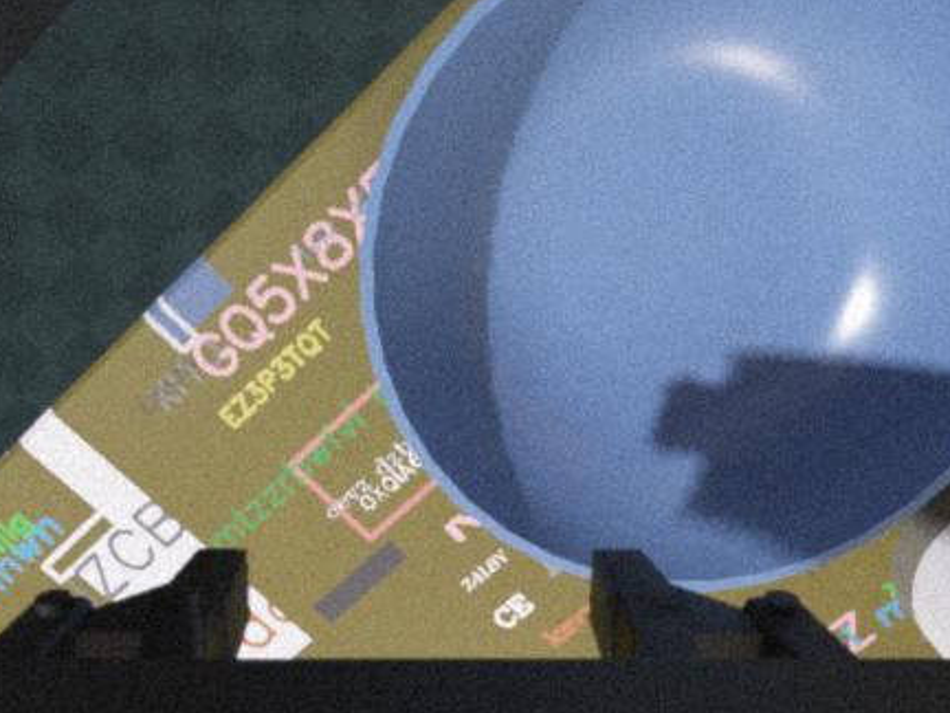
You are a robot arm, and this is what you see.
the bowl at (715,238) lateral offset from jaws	right 3 inches
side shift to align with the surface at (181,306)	left 3 inches
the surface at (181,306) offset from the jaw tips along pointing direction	5 inches
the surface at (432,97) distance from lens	9 inches
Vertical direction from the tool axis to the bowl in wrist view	up
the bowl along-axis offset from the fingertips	5 inches
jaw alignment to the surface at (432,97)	right 0 inches, then up 3 inches
